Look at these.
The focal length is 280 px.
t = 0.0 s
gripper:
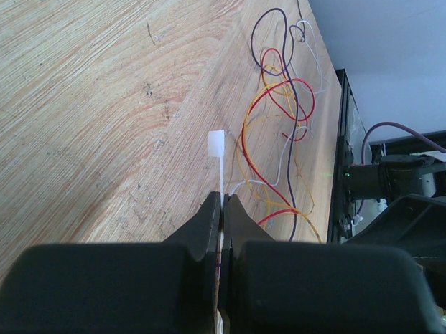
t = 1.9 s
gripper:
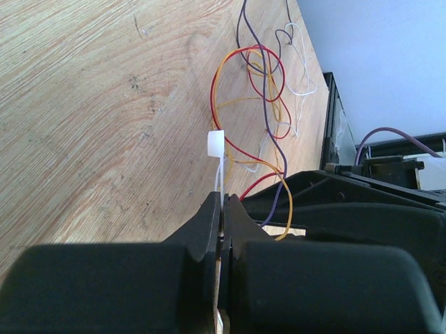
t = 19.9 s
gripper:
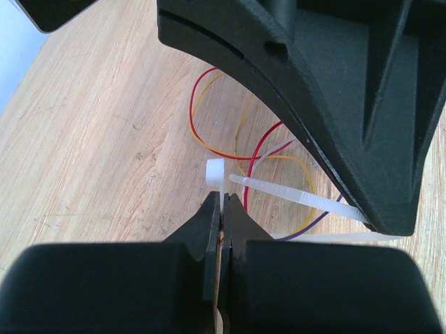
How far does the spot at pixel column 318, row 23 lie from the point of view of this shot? Its depth is about 0.089 metres.
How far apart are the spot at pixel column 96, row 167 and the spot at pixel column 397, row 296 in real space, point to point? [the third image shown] That's roughly 0.335 metres.
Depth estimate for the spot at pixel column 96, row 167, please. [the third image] The camera is 0.321 metres from the spot at pixel column 96, row 167.
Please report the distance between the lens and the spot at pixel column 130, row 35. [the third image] Around 0.418 metres.
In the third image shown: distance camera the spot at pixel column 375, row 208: The camera is 0.097 metres from the spot at pixel column 375, row 208.
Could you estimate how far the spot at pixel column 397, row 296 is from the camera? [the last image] About 0.030 metres.
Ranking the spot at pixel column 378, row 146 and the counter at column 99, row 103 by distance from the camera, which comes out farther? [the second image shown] The spot at pixel column 378, row 146 lies farther out.
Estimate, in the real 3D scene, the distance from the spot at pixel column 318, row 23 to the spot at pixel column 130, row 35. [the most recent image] Looks like 0.401 metres.
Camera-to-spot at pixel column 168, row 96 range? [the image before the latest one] Depth: 0.215 metres.
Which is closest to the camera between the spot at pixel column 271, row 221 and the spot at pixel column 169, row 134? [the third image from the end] That's the spot at pixel column 169, row 134.
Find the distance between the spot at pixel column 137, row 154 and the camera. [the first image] I'd say 0.173 metres.
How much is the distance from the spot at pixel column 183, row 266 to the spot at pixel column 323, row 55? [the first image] Close to 0.606 metres.
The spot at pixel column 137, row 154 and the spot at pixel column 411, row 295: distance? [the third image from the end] approx 0.162 metres
